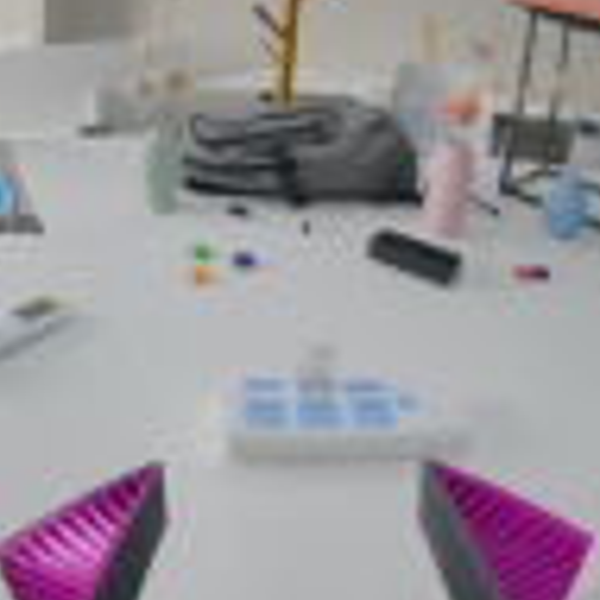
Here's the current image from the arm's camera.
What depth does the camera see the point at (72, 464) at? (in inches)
16.1 inches
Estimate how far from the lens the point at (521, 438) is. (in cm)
48.2 centimeters
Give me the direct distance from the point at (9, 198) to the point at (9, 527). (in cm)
92.6 centimeters
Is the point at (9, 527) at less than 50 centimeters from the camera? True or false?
True
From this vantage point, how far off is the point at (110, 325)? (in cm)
59.4 centimeters
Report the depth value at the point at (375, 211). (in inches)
39.9 inches
